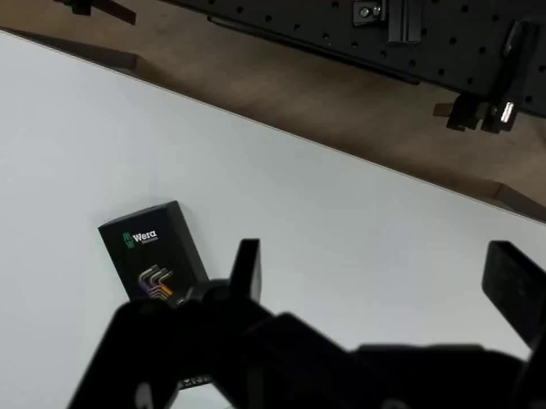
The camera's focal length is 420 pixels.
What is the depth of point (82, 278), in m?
0.57
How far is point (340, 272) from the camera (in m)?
0.53
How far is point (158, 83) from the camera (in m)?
1.24
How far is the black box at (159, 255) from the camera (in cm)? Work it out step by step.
True span ≈ 10.2 cm
Endpoints: (118, 272), (193, 242)
Apparent span = √((193 - 118)² + (272 - 242)²) = 81 px
Depth = focal length × true span / apparent span = 420 × 10.2 / 81 = 52.9 cm
